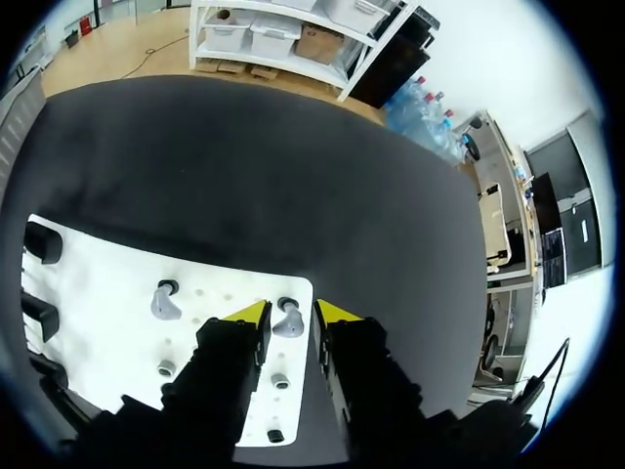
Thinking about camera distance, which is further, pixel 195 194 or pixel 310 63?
pixel 310 63

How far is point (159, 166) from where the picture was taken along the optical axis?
134 millimetres

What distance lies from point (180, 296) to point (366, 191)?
0.181 meters

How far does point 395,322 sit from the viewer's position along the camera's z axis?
16.7 centimetres

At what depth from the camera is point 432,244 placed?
20.8cm

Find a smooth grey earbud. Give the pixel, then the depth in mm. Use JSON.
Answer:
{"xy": [287, 324], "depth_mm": 95}

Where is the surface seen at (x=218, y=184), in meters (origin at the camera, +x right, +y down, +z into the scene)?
(-0.062, -0.033, 0.147)

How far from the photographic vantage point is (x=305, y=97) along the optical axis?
20.1cm

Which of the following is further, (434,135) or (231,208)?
(434,135)

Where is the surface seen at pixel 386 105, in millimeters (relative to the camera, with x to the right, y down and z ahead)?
(740, -1047, 1424)

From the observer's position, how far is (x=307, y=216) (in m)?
0.164

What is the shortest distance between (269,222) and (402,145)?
8.19 inches

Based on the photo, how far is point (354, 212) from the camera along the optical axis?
0.180 m

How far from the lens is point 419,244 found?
200 millimetres

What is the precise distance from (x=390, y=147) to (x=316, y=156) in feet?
0.358

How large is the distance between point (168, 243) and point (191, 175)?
55mm

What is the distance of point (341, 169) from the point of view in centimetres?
18.7

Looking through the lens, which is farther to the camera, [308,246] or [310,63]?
[310,63]
